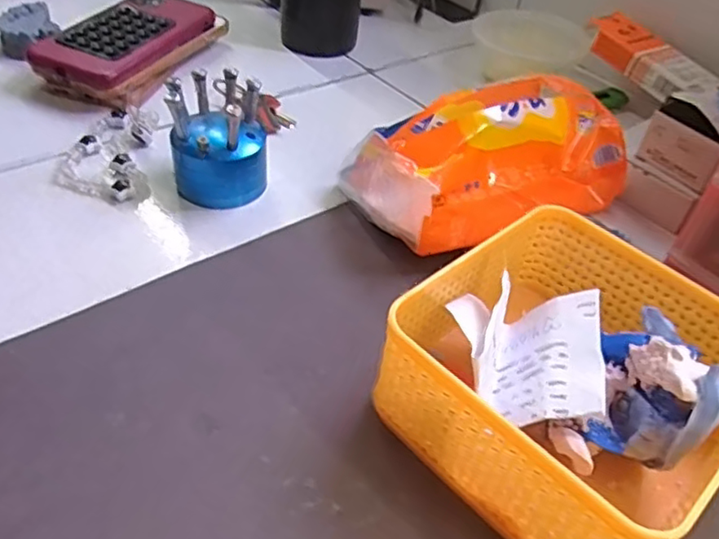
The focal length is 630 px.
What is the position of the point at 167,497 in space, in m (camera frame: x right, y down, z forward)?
(-0.079, 0.094, 0.258)

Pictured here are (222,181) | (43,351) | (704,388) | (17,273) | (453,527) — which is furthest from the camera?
(222,181)

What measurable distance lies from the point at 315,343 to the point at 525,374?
10.5cm

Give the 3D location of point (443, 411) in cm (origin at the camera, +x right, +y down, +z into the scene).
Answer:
(3.3, 5.7, 25.0)

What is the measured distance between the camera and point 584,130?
0.412m

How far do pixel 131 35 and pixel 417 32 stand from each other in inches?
11.21

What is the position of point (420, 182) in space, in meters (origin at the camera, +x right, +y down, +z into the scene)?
(0.033, -0.048, 0.344)

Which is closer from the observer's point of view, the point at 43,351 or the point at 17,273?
the point at 43,351

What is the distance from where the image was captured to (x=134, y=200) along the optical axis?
0.396m

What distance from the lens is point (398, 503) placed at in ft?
0.861

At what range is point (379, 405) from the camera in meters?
0.285

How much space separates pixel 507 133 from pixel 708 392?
192 mm

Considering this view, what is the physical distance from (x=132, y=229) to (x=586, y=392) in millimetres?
270

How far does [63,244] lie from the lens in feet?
1.181

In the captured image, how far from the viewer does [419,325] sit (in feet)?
0.938

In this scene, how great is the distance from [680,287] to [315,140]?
27.5 centimetres

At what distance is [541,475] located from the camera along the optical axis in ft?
0.726

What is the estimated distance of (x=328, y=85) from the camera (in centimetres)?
53.2

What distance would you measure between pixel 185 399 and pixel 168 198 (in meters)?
0.158

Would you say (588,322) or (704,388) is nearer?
(704,388)

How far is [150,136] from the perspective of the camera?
1.451 feet

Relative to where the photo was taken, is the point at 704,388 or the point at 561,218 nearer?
the point at 704,388

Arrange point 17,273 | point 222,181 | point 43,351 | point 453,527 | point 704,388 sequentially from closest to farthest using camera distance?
point 704,388 → point 453,527 → point 43,351 → point 17,273 → point 222,181
